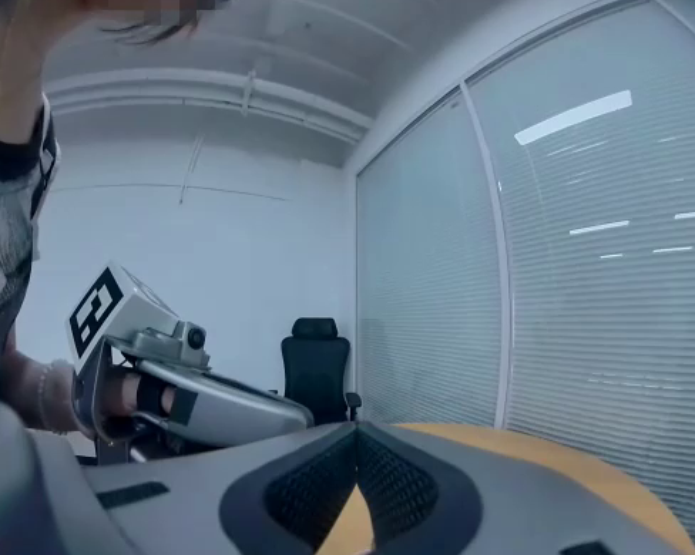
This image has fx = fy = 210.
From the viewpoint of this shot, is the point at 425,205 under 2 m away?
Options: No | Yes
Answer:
Yes
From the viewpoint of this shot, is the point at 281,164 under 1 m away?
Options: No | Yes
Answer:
No
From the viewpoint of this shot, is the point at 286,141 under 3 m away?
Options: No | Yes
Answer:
Yes
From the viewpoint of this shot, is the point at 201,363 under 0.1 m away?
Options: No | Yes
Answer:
No
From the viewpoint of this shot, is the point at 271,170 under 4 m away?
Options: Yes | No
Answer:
Yes
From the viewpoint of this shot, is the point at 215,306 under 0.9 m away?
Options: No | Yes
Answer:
No
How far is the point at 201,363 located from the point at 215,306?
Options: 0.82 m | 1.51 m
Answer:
1.51 m
